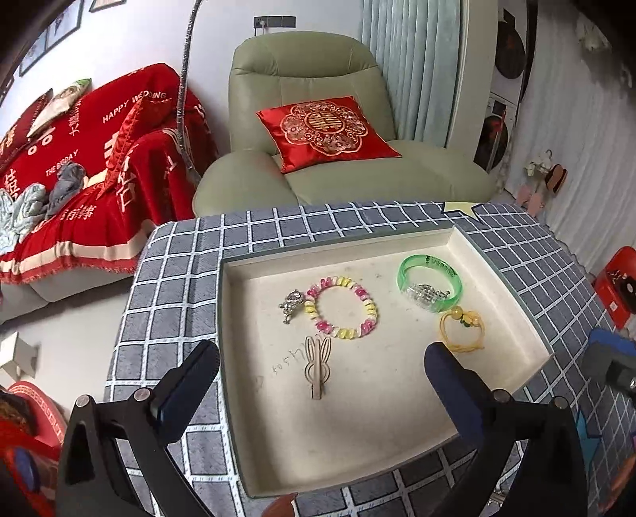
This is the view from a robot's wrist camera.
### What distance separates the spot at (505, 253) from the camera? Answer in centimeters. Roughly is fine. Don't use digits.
Thirty-one centimetres.

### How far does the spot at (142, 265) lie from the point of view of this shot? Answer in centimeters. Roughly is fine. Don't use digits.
Twenty-six centimetres.

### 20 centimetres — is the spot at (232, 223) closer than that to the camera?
No.

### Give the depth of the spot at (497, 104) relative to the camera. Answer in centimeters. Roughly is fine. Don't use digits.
One hundred eleven centimetres.

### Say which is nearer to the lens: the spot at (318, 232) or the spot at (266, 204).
The spot at (318, 232).

